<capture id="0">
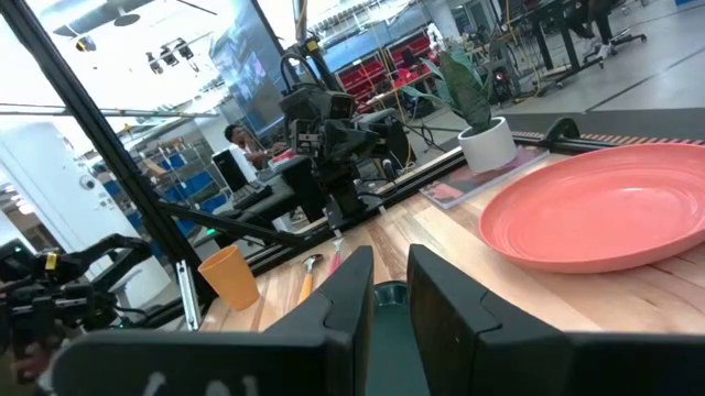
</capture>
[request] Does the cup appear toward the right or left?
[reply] left
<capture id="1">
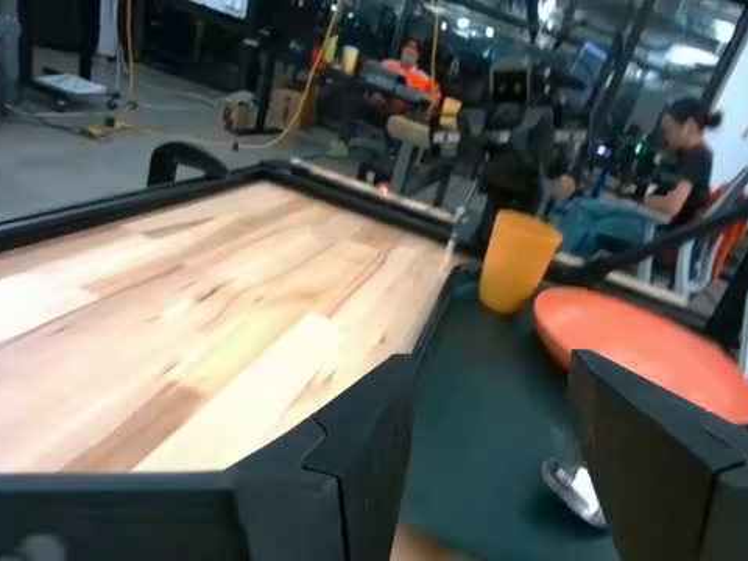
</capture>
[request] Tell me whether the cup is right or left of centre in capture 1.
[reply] right
